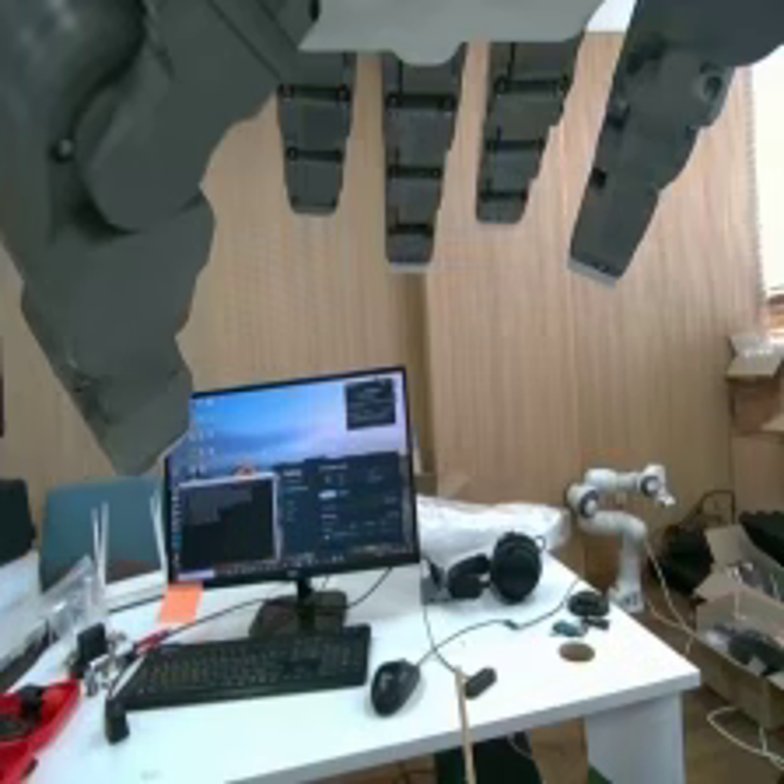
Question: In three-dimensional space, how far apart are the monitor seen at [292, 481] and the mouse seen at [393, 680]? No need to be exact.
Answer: 41 centimeters.

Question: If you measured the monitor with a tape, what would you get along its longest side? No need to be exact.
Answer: 53 centimeters.

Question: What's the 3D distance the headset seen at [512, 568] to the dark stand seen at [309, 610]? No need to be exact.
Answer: 44 centimeters.

